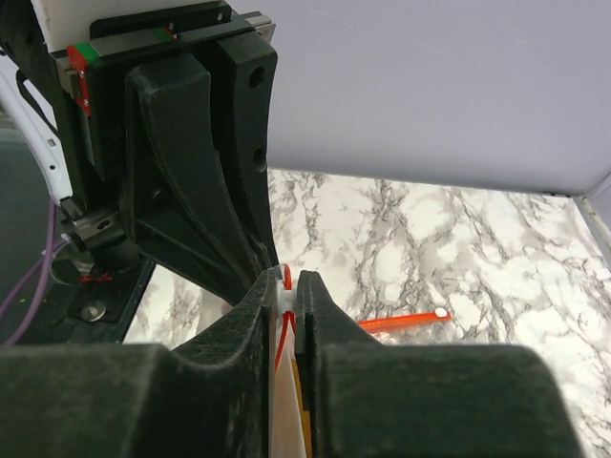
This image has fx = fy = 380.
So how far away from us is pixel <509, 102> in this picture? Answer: 60.3 centimeters.
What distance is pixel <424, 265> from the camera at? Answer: 57.7 centimeters.
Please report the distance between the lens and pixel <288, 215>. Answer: 63.6 centimeters.
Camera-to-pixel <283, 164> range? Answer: 74.9 centimeters.
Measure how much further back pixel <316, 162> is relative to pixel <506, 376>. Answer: 70.3 centimeters.
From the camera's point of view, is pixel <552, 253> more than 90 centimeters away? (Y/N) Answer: N.
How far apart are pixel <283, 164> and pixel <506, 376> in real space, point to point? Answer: 73.4 centimeters.
